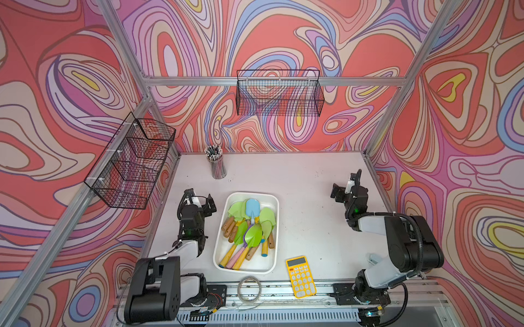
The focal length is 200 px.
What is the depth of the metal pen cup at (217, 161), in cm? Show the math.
Real span ≈ 19.5 cm
Edge pixels: (211, 144), (223, 178)
Span in the image = √((223 - 211)² + (178 - 144)²) = 36 px
Depth = focal length × real span / span in the image = 200 × 19.5 / 36 = 108.3 cm
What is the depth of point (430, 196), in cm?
79.8
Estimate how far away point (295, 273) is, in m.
0.788
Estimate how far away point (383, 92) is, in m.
0.973
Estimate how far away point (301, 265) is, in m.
0.805
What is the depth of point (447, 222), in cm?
72.4
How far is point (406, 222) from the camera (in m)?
0.531
